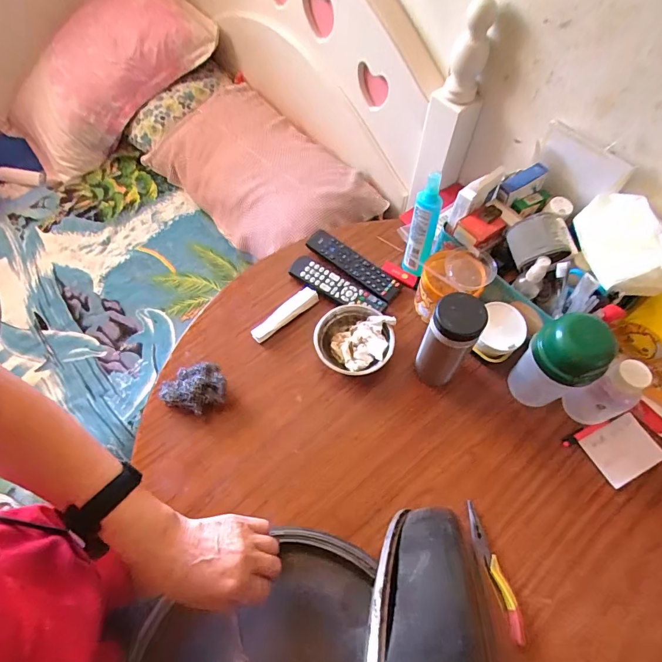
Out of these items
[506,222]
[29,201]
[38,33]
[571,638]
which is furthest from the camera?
[29,201]

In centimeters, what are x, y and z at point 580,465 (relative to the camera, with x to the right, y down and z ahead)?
(35.7, 19.3, 57.6)

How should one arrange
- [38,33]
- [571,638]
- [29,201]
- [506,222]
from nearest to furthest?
[571,638]
[506,222]
[38,33]
[29,201]

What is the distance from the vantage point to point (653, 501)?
1.810 ft

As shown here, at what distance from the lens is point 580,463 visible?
22.72 inches

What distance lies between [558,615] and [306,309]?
1.774 ft

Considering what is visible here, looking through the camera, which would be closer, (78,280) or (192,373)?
(192,373)

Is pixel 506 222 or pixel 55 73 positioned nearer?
pixel 506 222

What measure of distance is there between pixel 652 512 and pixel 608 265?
13.41 inches

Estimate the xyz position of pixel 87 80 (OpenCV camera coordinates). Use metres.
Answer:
(-0.640, -0.659, 1.056)

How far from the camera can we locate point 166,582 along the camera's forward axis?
1.259 feet

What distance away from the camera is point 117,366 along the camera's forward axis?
945mm

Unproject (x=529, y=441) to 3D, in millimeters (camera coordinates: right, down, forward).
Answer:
(293, 163, 594)

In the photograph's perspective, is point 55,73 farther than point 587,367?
Yes

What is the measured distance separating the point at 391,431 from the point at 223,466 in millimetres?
251

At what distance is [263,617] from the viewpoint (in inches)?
18.44

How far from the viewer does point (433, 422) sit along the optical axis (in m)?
0.61

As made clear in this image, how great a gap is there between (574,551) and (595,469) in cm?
11.7

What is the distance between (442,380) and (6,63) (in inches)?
55.58

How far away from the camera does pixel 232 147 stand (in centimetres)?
95.8

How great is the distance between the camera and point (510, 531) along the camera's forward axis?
54.1 centimetres

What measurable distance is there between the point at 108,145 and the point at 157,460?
3.209 feet

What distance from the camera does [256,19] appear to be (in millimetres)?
852
